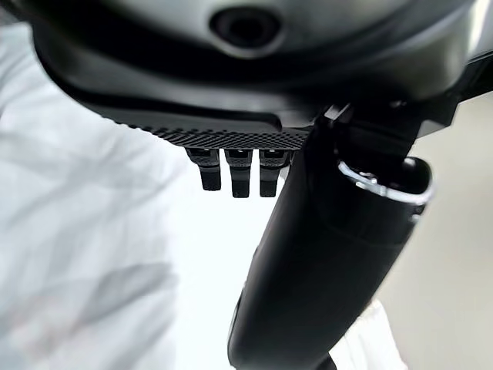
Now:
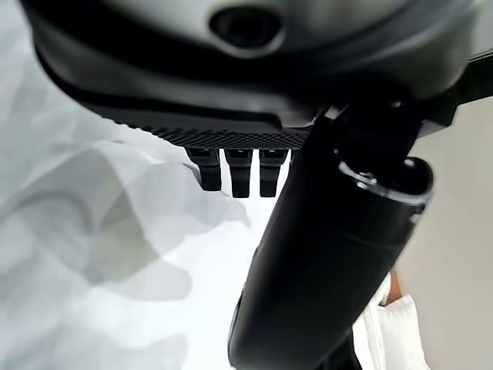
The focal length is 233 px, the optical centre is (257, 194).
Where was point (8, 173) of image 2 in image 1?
[133, 320]
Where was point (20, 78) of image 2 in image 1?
[122, 253]
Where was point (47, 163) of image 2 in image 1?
[159, 310]
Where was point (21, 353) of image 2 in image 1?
out of view
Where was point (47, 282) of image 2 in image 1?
out of view
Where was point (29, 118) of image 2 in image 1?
[138, 282]
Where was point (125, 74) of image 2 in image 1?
on the gripper
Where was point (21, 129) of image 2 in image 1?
[134, 289]
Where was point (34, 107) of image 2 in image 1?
[139, 274]
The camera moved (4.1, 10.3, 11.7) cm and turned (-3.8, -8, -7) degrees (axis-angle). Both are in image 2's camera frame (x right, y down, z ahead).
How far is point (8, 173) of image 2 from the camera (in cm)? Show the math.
In image 1: (133, 320)
Lens distortion: small
Without the rotation = (133, 320) rotated by (3.8, 8, 7) degrees = (163, 281)
Shift in x = 163 - 8 = 155 px
Pixels from centre = 163 - 257 = -94 px
Depth = (focal length * move right - pixels from centre * move ahead) / shift = (233 * 4.1 - (-94) * 11.7) / 155 = (955.3 - (-1099.8)) / 155 = 2055.1 / 155 = 13.3 cm
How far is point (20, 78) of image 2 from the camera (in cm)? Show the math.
In image 1: (122, 253)
Lens distortion: small
Without the rotation = (122, 253) rotated by (3.8, 8, 7) degrees = (159, 220)
Shift in y = 220 - 78 = 142 px
Pixels from centre = 220 - 194 = 26 px
Depth = (focal length * move down - pixels from centre * move ahead) / shift = (233 * 10.3 - 26 * 11.7) / 142 = (2399.9 - 304.2) / 142 = 2095.7 / 142 = 14.8 cm
